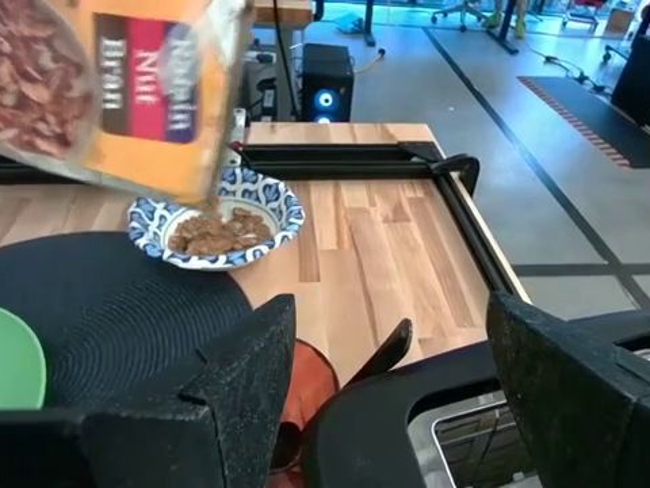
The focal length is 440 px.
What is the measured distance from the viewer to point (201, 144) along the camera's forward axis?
0.44 meters

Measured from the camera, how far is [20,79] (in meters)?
0.45

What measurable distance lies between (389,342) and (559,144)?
2878 mm

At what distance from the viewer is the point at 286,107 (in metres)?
1.91

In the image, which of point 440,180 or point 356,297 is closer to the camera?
point 356,297

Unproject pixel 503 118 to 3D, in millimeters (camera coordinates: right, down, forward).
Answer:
(1206, -848, 2890)

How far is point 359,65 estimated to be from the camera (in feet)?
11.49

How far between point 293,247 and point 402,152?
0.868 feet

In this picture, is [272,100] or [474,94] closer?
[272,100]

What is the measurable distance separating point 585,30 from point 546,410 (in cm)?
582.5

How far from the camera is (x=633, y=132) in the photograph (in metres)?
2.80

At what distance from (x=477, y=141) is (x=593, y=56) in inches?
94.65

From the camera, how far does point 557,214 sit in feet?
6.71

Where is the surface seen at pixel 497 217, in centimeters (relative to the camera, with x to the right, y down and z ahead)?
(81.4, -12.5, 202.0)

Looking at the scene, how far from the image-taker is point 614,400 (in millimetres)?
59

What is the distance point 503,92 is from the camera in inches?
127.50

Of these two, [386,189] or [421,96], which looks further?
[421,96]
